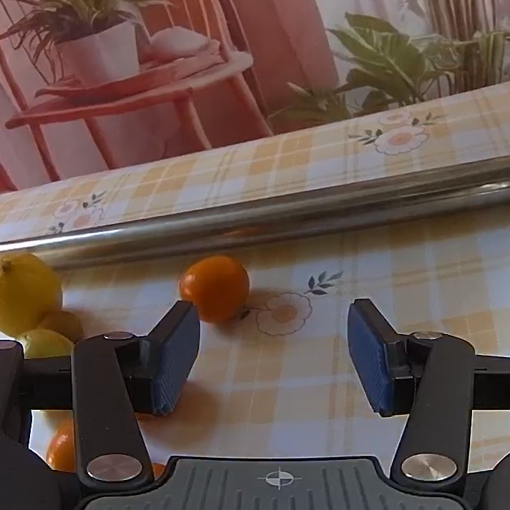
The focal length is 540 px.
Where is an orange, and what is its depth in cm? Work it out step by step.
Position in the image: (214, 289)
Opposite edges: (194, 263), (243, 313)
Apparent size = √((243 - 194)² + (313 - 263)²) = 70 px
Real size ≈ 3.8 cm
Depth = focal length × real size / apparent size = 540 × 3.8 / 70 = 29.3 cm
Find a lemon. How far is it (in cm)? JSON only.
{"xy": [21, 291], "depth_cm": 30.0}
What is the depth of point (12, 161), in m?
0.923
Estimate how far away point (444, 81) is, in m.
0.676
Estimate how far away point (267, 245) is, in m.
0.333
